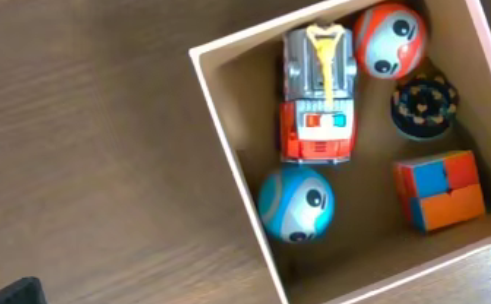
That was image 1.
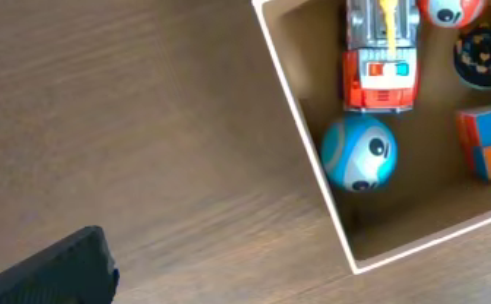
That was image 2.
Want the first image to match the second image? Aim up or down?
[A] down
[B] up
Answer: [A]
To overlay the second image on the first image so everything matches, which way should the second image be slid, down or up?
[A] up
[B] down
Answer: [B]
